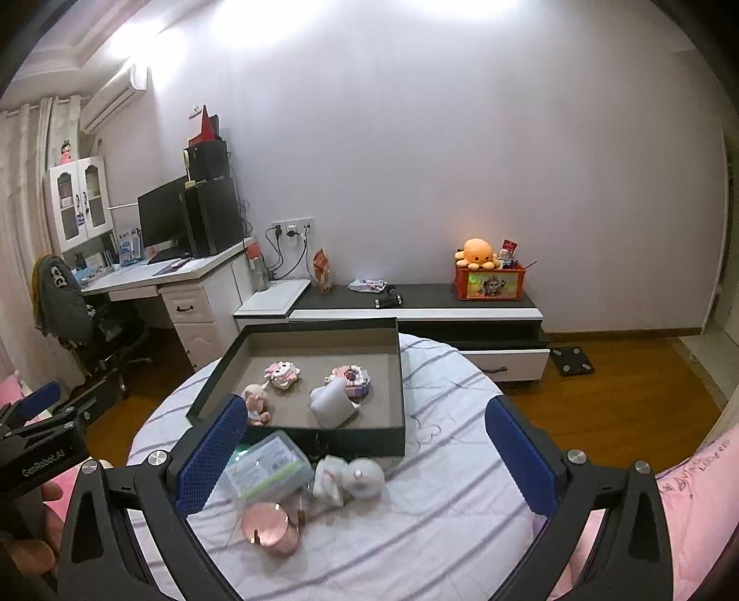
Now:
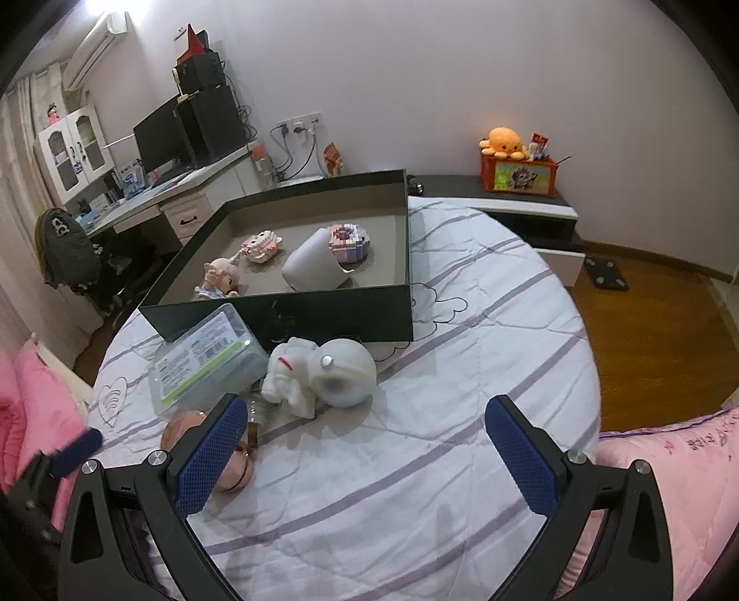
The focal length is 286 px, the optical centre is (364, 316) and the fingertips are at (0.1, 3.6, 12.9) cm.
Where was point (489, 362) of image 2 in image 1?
[454, 468]
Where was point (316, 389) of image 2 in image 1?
[348, 489]
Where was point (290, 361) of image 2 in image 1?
[333, 473]
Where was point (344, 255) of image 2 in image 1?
[352, 392]
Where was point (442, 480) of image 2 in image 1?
[426, 538]
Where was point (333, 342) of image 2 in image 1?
[357, 460]
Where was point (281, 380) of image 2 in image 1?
[327, 485]
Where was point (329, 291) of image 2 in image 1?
[350, 428]
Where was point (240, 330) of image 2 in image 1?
[296, 453]
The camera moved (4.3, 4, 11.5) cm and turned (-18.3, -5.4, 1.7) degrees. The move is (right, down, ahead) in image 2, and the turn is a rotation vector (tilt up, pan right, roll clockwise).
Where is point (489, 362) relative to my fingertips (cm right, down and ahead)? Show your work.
Same point in image 1: (454, 468)
Lens distortion: too large to triangulate
Depth: about 19.0 cm
Right of the camera: about 9.0 cm
Down from the camera: about 3.3 cm
From the fingertips = (right, down, depth) - fingertips = (9.0, 3.3, 19.0) - (0.1, 3.6, 12.9) = (8.9, -0.3, 6.1) cm
Between the fingers? no
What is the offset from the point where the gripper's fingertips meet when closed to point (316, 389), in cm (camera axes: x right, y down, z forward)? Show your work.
Same point in image 1: (348, 489)
Lens distortion: large, but it has little effect on this depth
Corrected for the turn = (348, 489) rotated by (18.3, 5.4, -1.7) degrees = (379, 381)
Parallax in x = 379 - 316 = 63 px
Pixels from centre = 379 - 364 = 15 px
Depth = (focal length * move right - pixels from centre * move ahead) / parallax = (286 * 4.3 - 15 * 11.5) / 63 = (1229.8 - 172.5) / 63 = 1057.3 / 63 = 16.8 cm
Right of the camera = (x - centre x) * depth / focal length = (316 - 364) * 16.8 / 286 = -2.8 cm
Down from the camera = (y - centre y) * depth / focal length = (389 - 316) * 16.8 / 286 = 4.3 cm
From the fingertips = (right, down, depth) - fingertips = (-2.8, 4.3, 16.8) - (0.1, 3.6, 12.9) = (-2.9, 0.7, 3.9) cm
Between the fingers? no
